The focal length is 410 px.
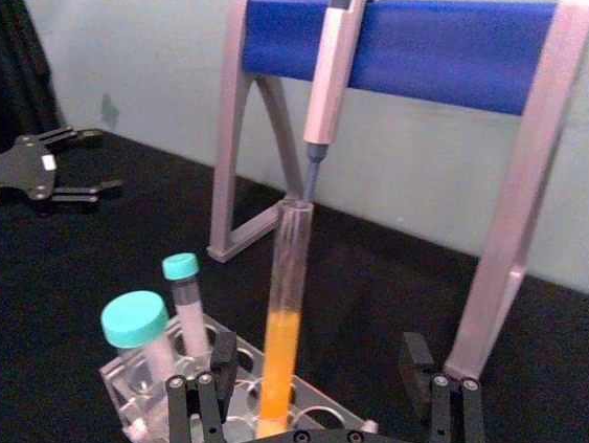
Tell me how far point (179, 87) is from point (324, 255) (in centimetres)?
38.5

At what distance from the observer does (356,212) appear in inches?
21.76

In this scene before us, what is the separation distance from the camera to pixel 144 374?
24.4 centimetres

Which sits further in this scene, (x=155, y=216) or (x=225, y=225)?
(x=155, y=216)

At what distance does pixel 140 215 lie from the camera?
0.565m

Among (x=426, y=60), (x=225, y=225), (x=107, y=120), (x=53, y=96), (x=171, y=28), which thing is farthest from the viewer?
(x=53, y=96)

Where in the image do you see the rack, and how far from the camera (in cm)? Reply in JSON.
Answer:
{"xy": [330, 417], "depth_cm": 24.9}

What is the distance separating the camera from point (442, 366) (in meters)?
0.346

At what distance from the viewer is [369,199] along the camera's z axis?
0.532 metres

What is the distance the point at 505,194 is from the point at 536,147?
0.036m

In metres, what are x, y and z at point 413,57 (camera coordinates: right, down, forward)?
(0.087, -0.120, 0.297)

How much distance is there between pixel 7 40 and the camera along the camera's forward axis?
829 millimetres

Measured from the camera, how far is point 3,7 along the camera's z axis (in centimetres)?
80.4

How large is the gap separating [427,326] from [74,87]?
0.847 metres

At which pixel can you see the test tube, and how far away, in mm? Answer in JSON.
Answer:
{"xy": [284, 310], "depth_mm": 233}

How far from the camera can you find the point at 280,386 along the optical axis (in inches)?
9.66

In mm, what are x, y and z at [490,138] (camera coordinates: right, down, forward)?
(197, -84, 409)

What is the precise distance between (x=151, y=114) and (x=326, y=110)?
0.522m

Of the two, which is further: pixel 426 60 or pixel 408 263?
pixel 408 263
